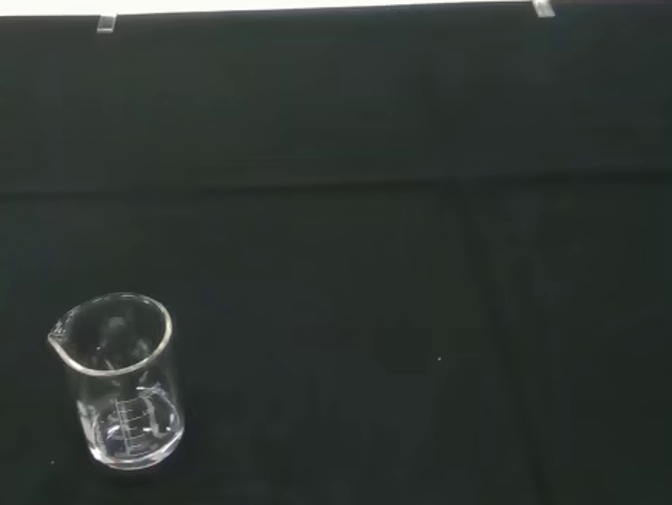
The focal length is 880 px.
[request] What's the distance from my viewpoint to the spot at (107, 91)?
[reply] 90.3 cm
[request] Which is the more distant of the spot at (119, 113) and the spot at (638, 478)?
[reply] The spot at (119, 113)
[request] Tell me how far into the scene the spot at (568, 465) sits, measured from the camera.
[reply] 57.4 cm
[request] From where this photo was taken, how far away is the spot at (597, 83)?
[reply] 93.2 cm
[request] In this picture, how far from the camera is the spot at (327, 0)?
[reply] 107.5 cm
